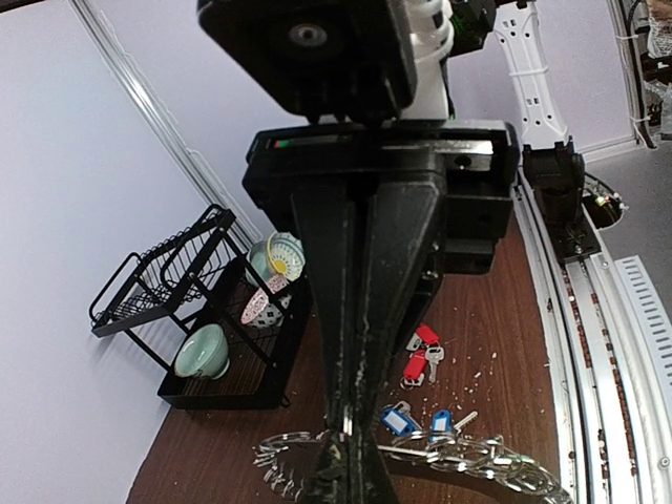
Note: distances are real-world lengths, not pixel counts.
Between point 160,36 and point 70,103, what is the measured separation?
0.842 feet

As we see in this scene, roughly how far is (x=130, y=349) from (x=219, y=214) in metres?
0.37

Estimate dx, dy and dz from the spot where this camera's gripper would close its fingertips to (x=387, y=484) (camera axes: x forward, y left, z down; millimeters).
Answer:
(-30, -8, -6)

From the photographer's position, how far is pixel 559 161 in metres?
0.40

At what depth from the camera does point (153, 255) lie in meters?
0.62

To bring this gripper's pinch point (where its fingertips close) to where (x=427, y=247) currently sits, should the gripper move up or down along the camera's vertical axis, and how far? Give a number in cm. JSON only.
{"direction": "up", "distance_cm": 5.7}

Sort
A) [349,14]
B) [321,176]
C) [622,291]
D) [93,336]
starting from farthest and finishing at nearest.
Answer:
[93,336]
[622,291]
[321,176]
[349,14]

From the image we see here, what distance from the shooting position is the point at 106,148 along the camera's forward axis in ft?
2.12

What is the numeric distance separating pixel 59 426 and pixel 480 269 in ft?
2.28

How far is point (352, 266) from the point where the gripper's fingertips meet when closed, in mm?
52

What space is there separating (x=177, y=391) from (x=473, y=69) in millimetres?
831

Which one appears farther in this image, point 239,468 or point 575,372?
point 239,468

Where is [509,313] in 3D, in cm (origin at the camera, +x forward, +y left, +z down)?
(43.7, -21.9, 6.8)

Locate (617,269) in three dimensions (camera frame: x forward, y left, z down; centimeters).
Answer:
(38.0, -36.6, 0.9)

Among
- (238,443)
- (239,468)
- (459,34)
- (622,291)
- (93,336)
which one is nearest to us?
(459,34)

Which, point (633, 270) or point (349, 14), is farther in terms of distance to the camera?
point (633, 270)

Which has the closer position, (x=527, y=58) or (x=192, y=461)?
(x=527, y=58)

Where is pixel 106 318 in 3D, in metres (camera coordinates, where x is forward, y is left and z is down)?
(0.517, 0.420, 0.098)

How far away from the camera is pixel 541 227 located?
51.9 centimetres

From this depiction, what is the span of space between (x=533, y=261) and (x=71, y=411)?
2.687 ft

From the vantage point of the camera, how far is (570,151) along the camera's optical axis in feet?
1.28

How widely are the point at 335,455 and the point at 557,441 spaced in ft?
1.08

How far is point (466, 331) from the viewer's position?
452 mm

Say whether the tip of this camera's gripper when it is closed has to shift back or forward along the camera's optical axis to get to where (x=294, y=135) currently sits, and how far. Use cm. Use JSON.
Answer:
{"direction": "forward", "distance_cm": 2.9}

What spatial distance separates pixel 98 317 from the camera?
509 millimetres

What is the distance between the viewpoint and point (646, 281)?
0.34 m

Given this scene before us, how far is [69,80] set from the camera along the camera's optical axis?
562mm
